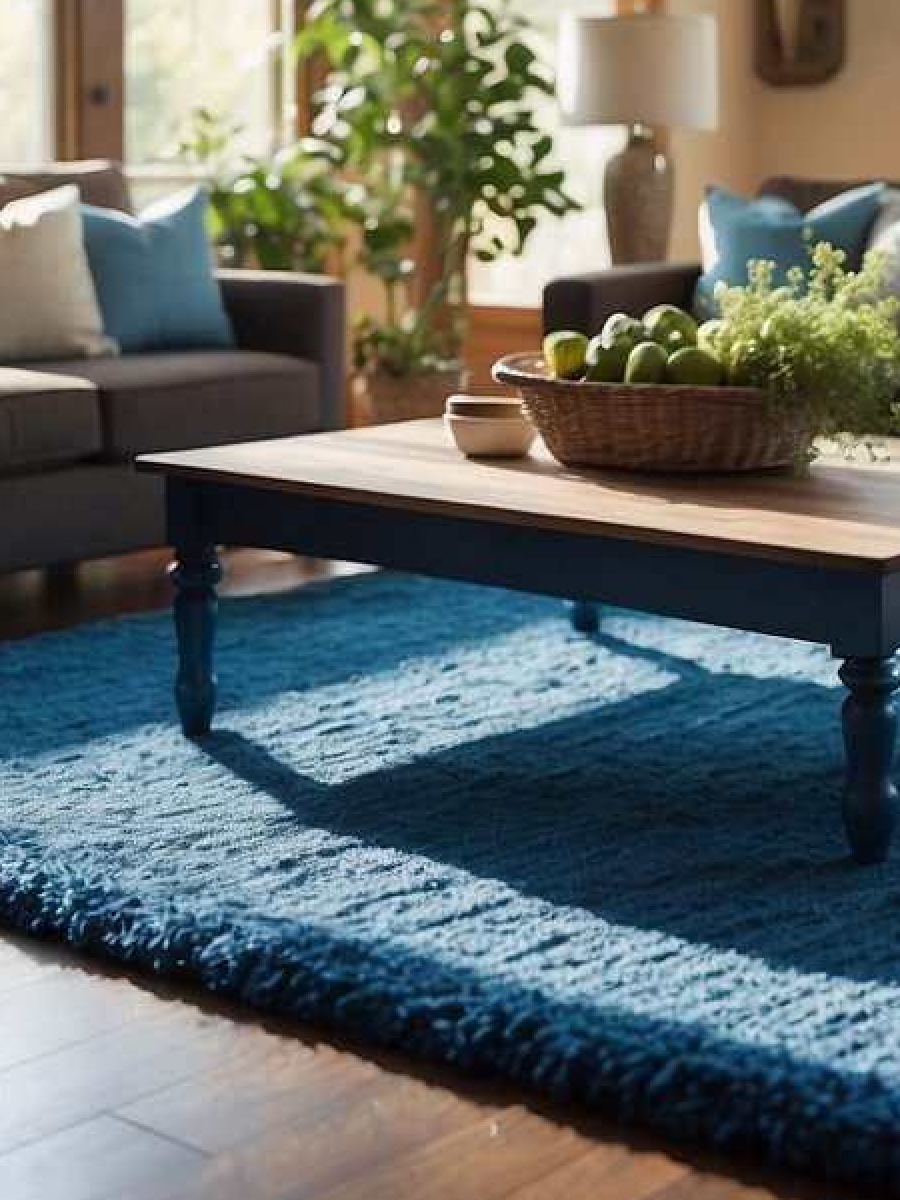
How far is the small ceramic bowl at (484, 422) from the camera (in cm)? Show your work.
Edge pixels: (445, 427), (535, 427)
True span ≈ 14.3 cm
Apparent span = 535 - 445 = 90 px
Focal length ≈ 2200 px
Distance = focal length × true span / apparent span = 2200 × 14.3 / 90 = 349.6 cm
